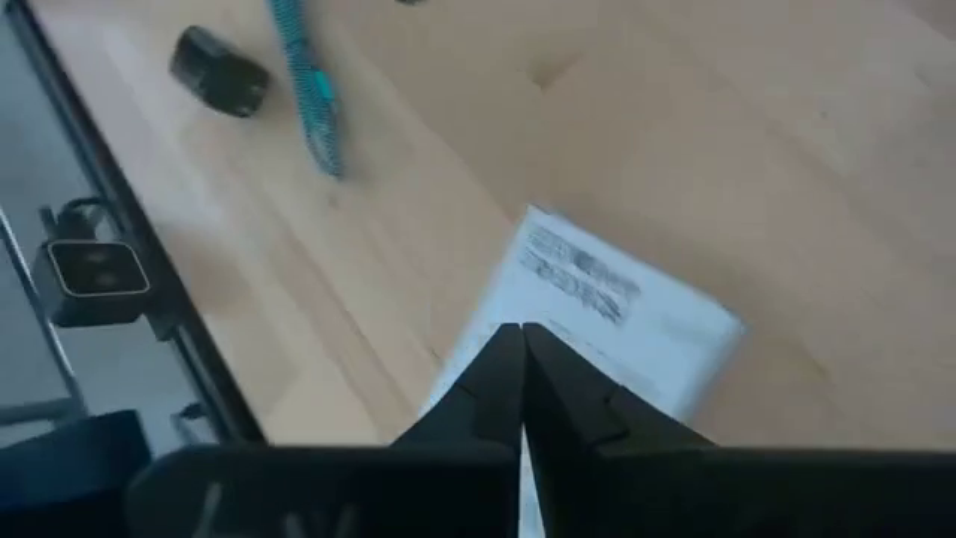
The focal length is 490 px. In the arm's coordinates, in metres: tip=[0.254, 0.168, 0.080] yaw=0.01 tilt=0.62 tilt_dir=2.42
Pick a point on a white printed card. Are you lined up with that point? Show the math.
White printed card: pixel (628, 313)
Going straight down, the gripper lands at: (611, 323)
Gap right in the image ≈ 0.006 m
Gap up in the image ≈ 0.004 m
Image right, in the arm's axes = (cos(yaw), sin(yaw)) = (cos(0.01), sin(0.01)) = (1.000, 0.010)
Image up, in the arm's axes = (-sin(yaw), cos(yaw)) = (-0.010, 1.000)
Move = gap right · image right + gap up · image up = 0.006 · (1.000, 0.010) + 0.004 · (-0.010, 1.000) = (0.006, 0.004) m
Target = tip + move = (0.254, 0.168) + (0.006, 0.004) = (0.260, 0.172) m
Distance to move = √(0.006² + 0.004²) = 0.007 m
Lined up (within 0.02 m)? 0.007 < 0.02, so yes
